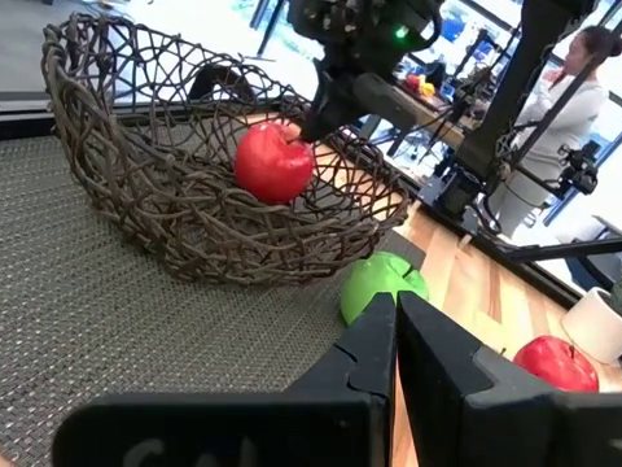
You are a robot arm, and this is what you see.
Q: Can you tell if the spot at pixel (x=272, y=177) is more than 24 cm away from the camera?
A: yes
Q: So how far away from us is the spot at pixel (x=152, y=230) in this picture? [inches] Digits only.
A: 11.5
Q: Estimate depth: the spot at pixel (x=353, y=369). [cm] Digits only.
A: 6.5
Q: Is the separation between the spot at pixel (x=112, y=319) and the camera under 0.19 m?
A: no
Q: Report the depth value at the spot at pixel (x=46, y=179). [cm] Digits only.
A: 35.3
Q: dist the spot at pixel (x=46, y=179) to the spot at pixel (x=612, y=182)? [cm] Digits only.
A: 422.2
